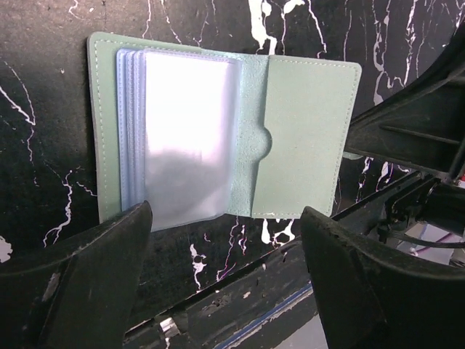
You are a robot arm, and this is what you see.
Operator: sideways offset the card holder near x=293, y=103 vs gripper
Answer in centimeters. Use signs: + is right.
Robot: 4
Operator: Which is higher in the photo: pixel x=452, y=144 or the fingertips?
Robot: pixel x=452, y=144
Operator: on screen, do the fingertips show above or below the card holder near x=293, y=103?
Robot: below
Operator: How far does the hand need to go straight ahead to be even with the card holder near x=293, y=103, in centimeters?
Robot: 6
